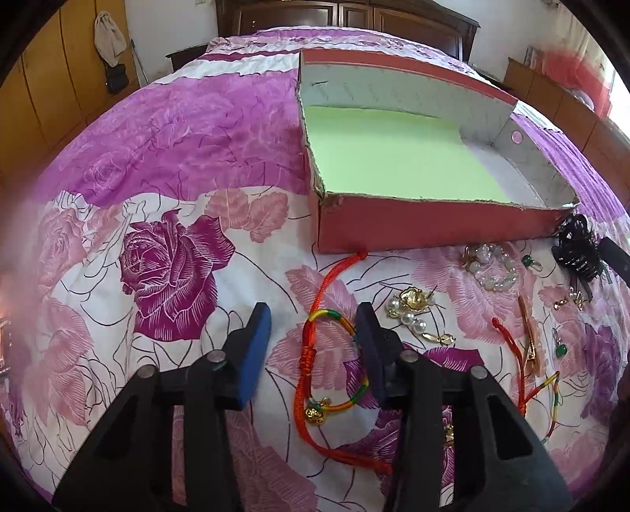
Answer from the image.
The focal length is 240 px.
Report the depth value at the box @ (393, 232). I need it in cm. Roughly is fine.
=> 13
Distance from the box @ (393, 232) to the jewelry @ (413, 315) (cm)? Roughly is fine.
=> 5
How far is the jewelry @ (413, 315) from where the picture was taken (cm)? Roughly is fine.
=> 12
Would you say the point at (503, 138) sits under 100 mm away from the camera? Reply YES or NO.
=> NO
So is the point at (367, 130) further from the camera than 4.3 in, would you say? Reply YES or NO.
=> YES
